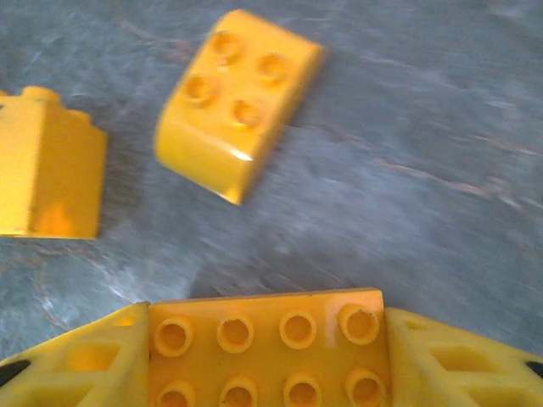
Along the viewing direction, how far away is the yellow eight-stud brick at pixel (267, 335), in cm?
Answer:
Close to 8.1 cm.
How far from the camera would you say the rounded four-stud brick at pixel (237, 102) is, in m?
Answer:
0.098 m from the camera.
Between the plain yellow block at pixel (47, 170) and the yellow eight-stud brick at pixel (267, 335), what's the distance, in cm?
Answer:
The distance is about 7.6 cm.
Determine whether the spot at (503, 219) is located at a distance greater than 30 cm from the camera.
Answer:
No.
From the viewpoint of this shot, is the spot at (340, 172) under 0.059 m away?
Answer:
No.
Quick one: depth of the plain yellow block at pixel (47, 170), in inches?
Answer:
3.6 in.
